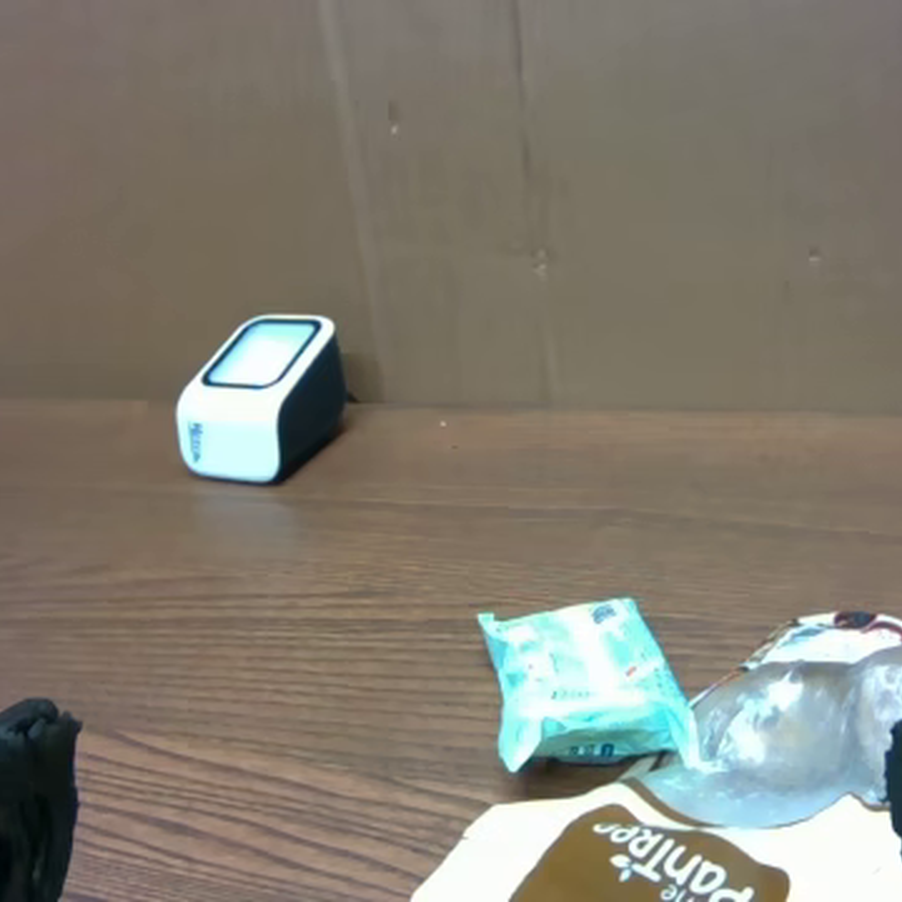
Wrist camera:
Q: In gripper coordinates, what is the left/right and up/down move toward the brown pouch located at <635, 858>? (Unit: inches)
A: It's 1.5in to the right and 5.3in down.
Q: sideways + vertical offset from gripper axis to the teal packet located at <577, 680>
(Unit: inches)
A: You'd move 1.1in to the right and 5.7in down.
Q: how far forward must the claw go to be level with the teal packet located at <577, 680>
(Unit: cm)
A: 18.3cm more.
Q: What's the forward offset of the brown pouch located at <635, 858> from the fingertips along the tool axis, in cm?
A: Approx. 9.2cm.
